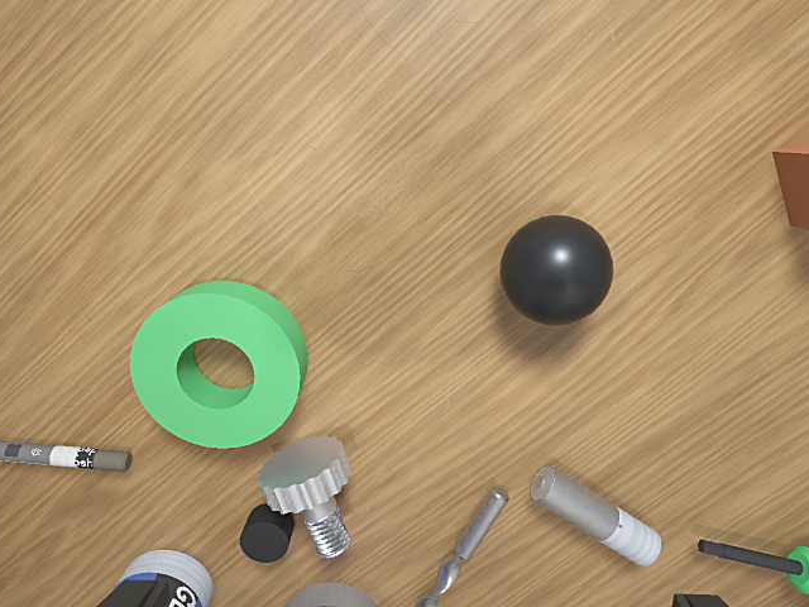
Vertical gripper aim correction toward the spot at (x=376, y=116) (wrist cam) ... Up.
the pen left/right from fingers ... 19 cm left.
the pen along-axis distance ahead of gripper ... 13 cm.
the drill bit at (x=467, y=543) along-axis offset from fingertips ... 14 cm.
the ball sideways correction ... 5 cm right.
